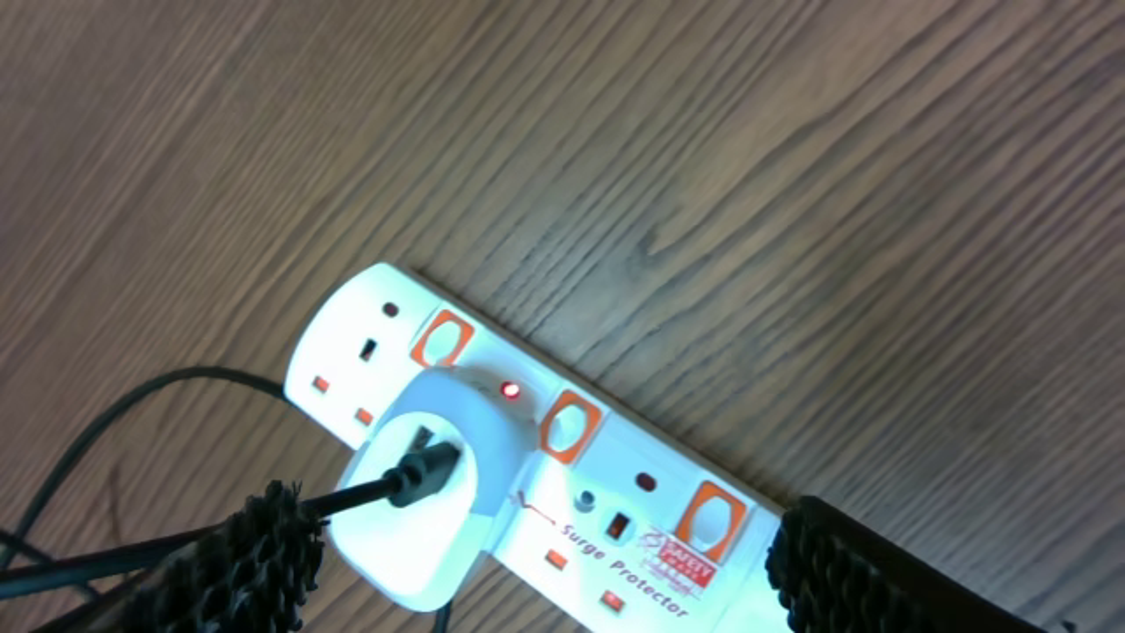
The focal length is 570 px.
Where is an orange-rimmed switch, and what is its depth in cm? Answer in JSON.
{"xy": [712, 519], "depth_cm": 17.8}
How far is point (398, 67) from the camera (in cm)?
24.2
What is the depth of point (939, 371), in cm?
18.5
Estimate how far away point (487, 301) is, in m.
0.227
